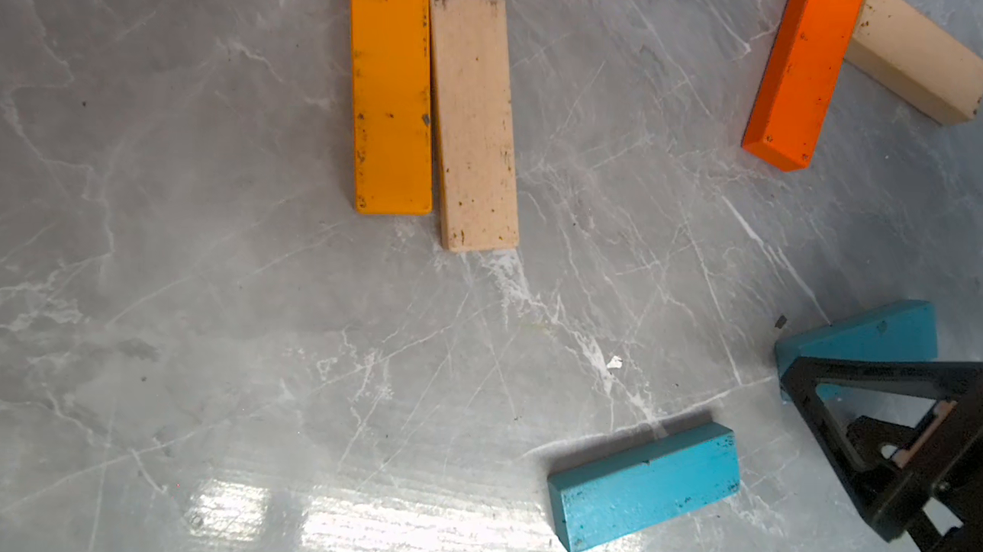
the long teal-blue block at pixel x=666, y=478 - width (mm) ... 34
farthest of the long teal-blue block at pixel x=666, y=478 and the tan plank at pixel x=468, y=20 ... long teal-blue block
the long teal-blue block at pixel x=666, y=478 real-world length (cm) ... 9.2
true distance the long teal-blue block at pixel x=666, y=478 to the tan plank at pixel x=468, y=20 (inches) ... 7.8
